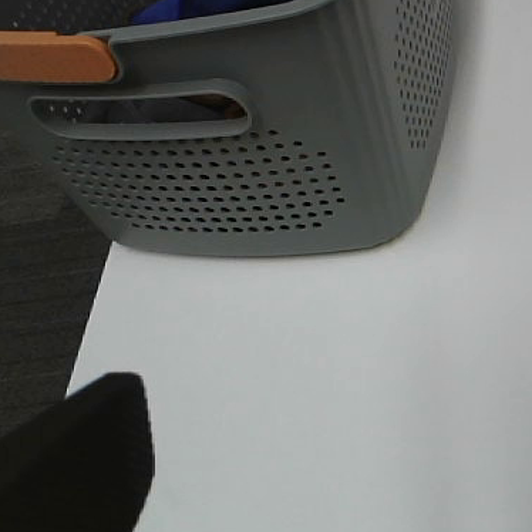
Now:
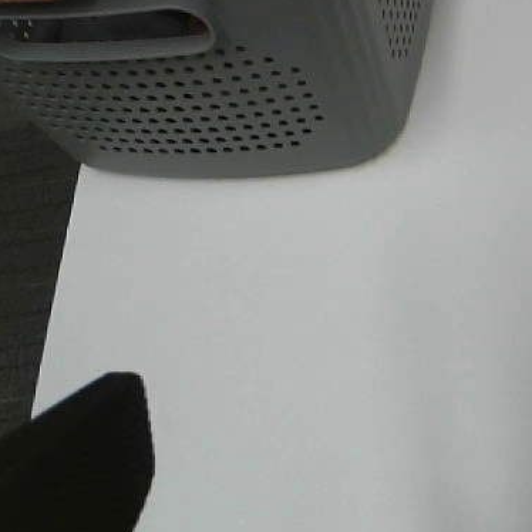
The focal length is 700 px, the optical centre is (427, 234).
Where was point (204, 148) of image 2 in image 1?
[230, 227]
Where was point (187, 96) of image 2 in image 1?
[220, 176]
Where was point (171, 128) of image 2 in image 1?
[202, 207]
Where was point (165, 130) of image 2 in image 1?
[196, 208]
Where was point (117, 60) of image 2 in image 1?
[159, 140]
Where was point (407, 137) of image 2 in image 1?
[423, 222]
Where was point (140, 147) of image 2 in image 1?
[170, 224]
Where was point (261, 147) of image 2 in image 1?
[284, 227]
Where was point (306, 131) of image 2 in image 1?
[328, 213]
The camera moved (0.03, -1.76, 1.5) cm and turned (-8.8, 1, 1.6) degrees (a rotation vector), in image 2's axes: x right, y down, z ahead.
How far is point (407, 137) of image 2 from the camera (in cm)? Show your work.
Match in image 1: (423, 222)
Lens distortion: small
With the camera's turn undone = (423, 222) rotated by (8.8, -1, -1.6) degrees = (409, 114)
Shift in y = 114 - 137 = -23 px
Pixels from centre = 114 - 234 = -120 px
Depth = (focal length * move down - pixels from centre * move ahead) / shift = (700 * (-1.76) - (-120) * 1.5) / (-23) = (-1232 - (-180)) / (-23) = -1052 / (-23) = 45.7 cm
